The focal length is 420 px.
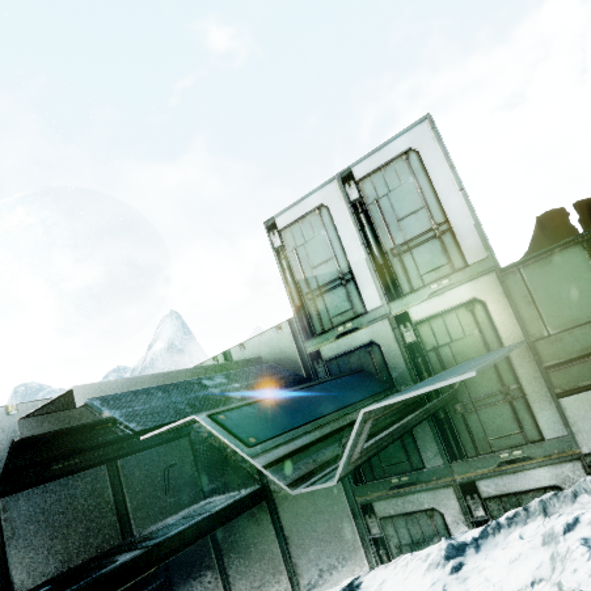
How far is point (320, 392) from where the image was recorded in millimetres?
5558

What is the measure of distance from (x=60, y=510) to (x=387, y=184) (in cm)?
741

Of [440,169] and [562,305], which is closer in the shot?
[562,305]

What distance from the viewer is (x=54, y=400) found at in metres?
5.81

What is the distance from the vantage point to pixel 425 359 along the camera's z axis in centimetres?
633

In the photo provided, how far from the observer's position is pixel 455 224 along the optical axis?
6.05 m

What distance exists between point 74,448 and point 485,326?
6.75 m

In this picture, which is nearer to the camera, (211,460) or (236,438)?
(236,438)

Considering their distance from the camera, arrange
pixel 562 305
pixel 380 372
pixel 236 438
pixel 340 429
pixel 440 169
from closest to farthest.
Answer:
1. pixel 236 438
2. pixel 340 429
3. pixel 562 305
4. pixel 440 169
5. pixel 380 372

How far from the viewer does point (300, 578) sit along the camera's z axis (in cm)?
757

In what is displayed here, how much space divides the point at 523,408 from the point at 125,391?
17.8 ft

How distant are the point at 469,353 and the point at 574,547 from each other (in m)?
2.81

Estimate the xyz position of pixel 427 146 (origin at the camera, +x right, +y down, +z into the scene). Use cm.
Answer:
(207, -232, 634)

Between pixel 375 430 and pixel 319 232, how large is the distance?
3811 millimetres

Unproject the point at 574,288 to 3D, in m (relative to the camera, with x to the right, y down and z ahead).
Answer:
(3.57, -0.09, 4.98)

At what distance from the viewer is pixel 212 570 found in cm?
888

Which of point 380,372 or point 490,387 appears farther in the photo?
point 380,372

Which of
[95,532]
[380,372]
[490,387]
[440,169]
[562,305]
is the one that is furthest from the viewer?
[95,532]

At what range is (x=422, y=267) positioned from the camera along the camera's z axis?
637cm

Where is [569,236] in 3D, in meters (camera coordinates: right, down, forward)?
(3.77, -0.81, 5.37)

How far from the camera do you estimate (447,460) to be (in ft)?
19.8

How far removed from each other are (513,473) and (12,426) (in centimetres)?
763

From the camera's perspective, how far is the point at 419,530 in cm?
630
